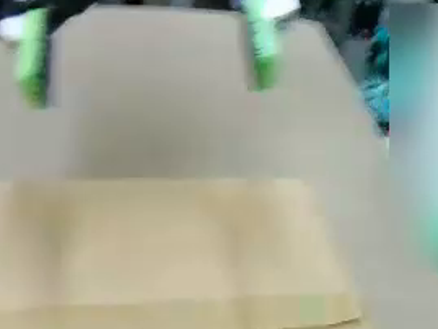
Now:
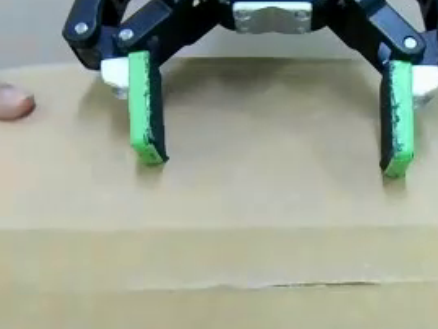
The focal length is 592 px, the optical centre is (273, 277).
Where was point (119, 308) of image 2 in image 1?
out of view
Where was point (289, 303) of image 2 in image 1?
out of view
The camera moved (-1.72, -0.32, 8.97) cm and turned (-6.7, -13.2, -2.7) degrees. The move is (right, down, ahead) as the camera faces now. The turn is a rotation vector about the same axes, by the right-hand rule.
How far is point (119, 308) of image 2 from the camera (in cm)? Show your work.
Match in image 1: out of view, so can't triangulate
Depth by eye ≈ 18.1 cm
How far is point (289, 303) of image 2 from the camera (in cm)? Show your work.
Match in image 1: out of view, so can't triangulate
Depth by eye ≈ 18.4 cm
